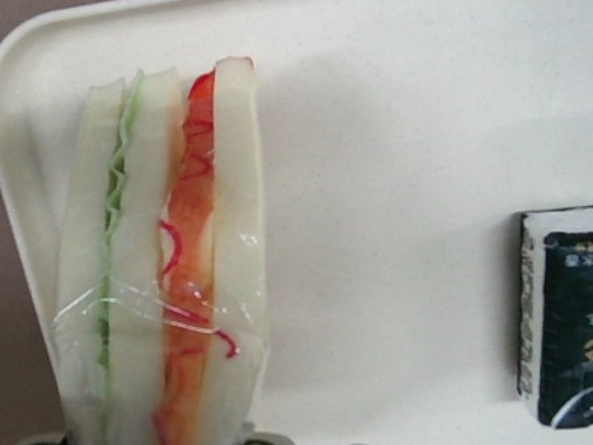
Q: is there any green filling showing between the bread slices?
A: Yes, there is.
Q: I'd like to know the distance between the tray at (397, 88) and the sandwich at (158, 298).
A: 11.7cm.
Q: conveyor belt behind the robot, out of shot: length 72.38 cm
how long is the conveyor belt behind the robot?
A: The conveyor belt is 72.38 cm long.
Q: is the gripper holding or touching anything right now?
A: Only its tips show at the bottom edge, by the end of the wrapped sandwich, and it's not clear whether they're touching it.
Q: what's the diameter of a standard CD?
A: A standard CD is 12 cm across.
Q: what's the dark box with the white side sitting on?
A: It's sitting on the off-white tray.
